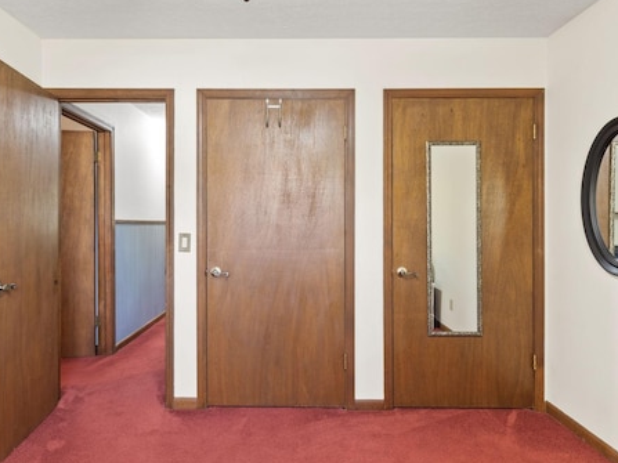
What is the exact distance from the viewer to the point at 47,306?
2498 millimetres

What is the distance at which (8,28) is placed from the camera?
2296mm

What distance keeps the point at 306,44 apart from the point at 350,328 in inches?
71.7

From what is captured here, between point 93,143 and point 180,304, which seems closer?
point 180,304

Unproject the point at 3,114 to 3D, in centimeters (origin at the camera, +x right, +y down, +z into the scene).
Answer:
(-151, -58, 201)

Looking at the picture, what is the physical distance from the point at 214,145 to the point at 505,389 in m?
2.41

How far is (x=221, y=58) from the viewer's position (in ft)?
8.89

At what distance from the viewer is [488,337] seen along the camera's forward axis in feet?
9.48

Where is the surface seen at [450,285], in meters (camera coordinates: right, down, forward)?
(0.89, 0.34, 2.87)

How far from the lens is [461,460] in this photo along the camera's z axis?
7.50ft

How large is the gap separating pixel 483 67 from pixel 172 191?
213 centimetres

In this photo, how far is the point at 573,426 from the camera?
2.65 metres

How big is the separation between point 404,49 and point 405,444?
234 centimetres

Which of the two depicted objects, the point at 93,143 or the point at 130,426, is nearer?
the point at 130,426

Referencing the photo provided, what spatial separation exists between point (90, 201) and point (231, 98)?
1790 mm

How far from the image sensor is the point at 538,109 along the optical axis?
2.87m

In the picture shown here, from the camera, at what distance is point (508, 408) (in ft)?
9.52

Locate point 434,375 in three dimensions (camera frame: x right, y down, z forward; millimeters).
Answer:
(785, 910, 2863)

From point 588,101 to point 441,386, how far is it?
186 cm

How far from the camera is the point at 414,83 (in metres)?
2.80
